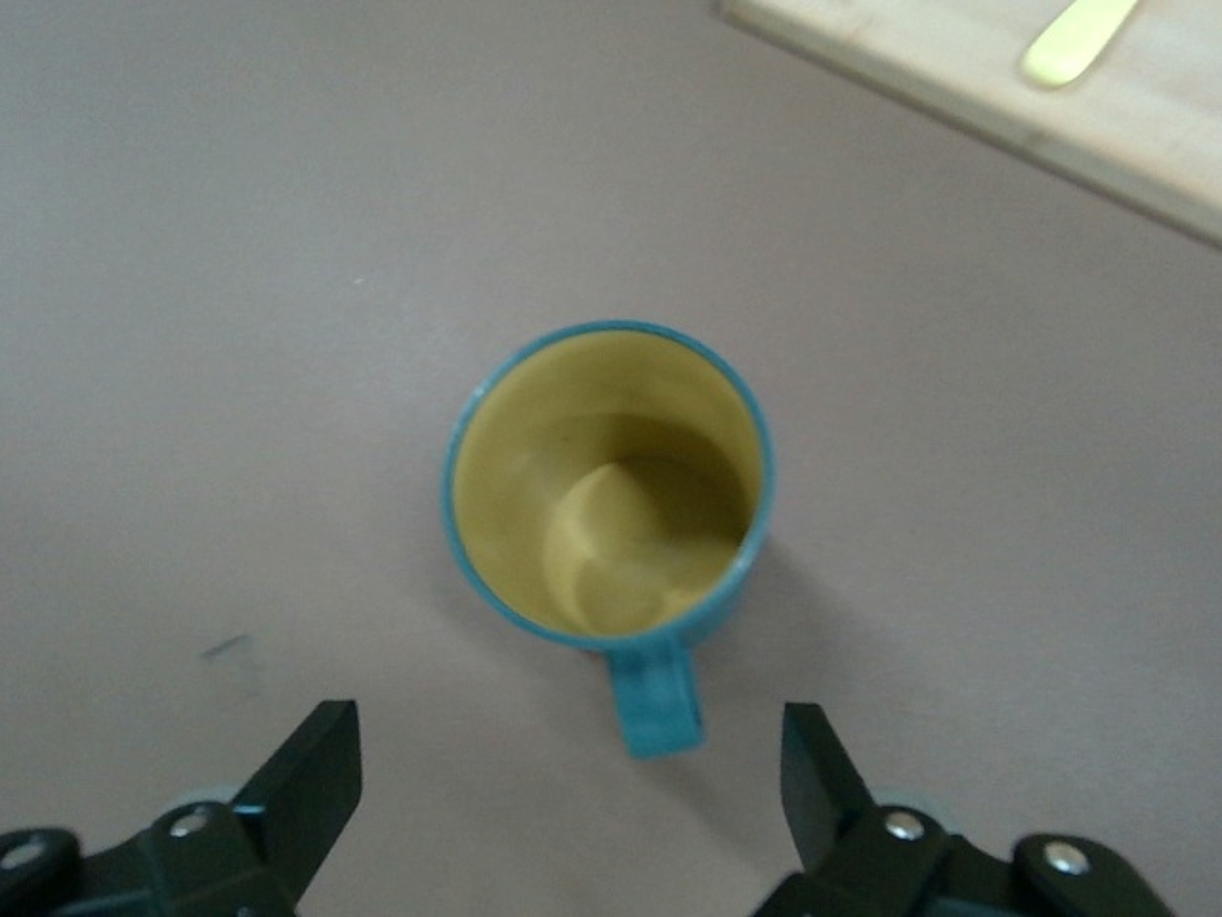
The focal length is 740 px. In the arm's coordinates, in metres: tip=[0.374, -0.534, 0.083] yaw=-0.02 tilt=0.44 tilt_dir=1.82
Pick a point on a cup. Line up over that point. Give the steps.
Cup: at (611, 488)
Where the gripper would land: (623, 739)
Gap right in the picture ≈ -0.001 m
Gap up in the picture ≈ 0.088 m
Picture right, in the arm's axes = (cos(yaw), sin(yaw)) = (cos(-0.02), sin(-0.02)) = (1.000, -0.020)
Picture up, in the arm's axes = (-sin(yaw), cos(yaw)) = (0.020, 1.000)
Move = gap right * picture right + gap up * picture up = -0.001 * (1.000, -0.020) + 0.088 * (0.020, 1.000) = (0.001, 0.088) m
New position = tip + move = (0.374, -0.534) + (0.001, 0.088) = (0.375, -0.446) m
Length of the move = sqrt(0.001^2 + 0.088^2) = 0.088 m
Lined up before the move (within 0.02 m)? 0.088 >= 0.02, so no
